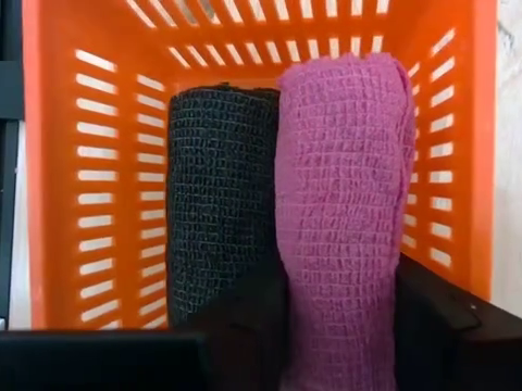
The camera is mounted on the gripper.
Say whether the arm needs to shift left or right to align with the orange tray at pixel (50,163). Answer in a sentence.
Relative to my fingers, the orange tray at pixel (50,163) is on my left.

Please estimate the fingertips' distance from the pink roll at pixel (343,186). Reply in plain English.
Straight-line range from the fingertips to the pink roll at pixel (343,186): 4 cm.

